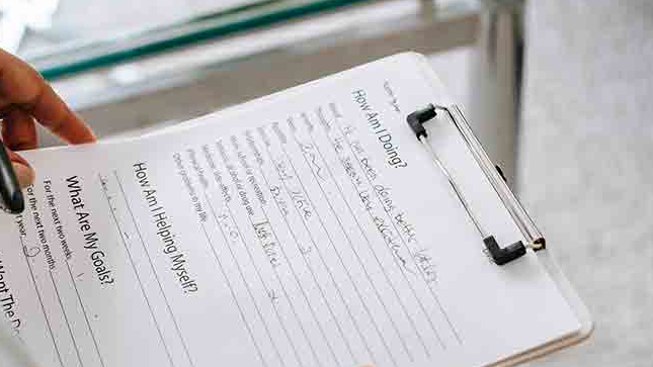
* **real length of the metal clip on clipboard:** 0.11 metres
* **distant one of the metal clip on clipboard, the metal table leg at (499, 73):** The metal table leg
